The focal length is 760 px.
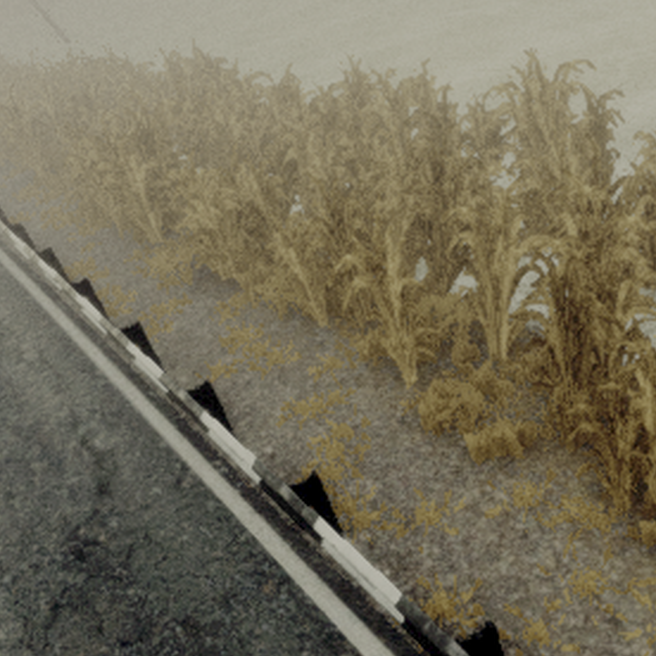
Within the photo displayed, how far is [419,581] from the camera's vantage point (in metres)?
5.84

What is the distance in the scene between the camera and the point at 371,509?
6737 millimetres

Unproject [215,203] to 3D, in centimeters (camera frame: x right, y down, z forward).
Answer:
(-158, -167, 1084)

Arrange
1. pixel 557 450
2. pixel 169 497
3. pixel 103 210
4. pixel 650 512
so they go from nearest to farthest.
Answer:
pixel 650 512 → pixel 557 450 → pixel 169 497 → pixel 103 210

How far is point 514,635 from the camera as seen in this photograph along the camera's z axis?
5.29m

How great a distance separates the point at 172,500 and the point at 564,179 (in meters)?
5.68

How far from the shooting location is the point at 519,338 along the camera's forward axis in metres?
8.40

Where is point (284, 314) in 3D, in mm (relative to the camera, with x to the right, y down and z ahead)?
(-587, -115, 10174)

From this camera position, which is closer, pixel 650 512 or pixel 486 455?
pixel 650 512

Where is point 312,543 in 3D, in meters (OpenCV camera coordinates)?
(-0.14, 1.93, 6.54)

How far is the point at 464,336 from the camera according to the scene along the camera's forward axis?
27.3ft

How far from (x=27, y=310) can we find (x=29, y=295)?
1.91ft

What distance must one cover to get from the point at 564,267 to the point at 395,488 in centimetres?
244

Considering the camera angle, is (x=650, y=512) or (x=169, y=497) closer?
(x=650, y=512)

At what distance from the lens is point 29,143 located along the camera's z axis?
755 inches

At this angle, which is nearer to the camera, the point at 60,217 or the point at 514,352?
the point at 514,352

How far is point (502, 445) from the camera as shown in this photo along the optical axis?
22.2ft

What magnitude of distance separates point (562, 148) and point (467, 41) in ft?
41.4

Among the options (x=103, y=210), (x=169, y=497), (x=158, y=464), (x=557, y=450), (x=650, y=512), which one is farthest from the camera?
(x=103, y=210)

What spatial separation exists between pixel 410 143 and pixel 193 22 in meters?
29.1

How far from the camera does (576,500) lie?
240 inches

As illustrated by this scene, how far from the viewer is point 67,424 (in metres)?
9.07
